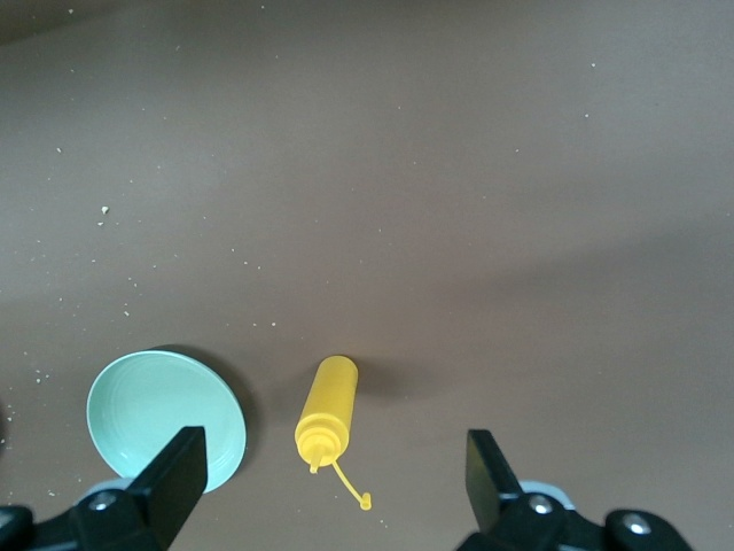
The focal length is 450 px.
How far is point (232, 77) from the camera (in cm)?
45.2
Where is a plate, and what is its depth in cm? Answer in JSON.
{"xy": [151, 393], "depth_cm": 54.3}
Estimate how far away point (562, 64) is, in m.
0.424
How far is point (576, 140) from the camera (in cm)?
43.9
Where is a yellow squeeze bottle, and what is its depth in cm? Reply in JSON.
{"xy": [322, 429], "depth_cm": 38.0}
